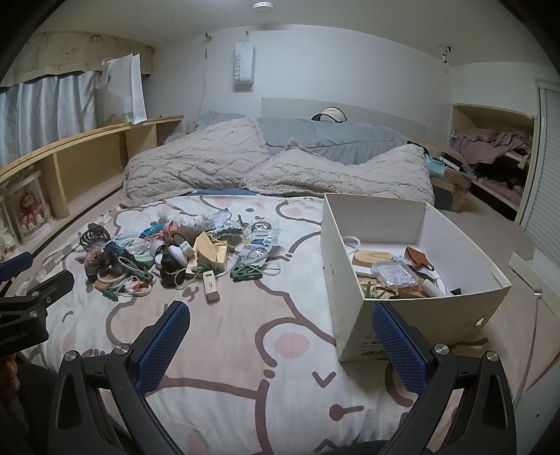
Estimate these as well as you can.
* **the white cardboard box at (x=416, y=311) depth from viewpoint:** 184 millimeters
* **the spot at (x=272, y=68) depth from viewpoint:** 1041 millimeters
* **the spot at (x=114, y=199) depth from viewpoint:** 695 millimeters
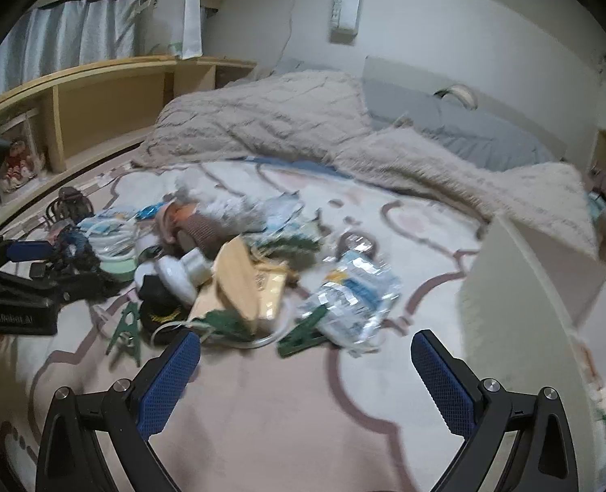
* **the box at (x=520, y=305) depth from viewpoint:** 125 millimeters
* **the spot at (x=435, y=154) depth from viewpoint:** 511 millimeters
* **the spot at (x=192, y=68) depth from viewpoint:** 815 millimeters
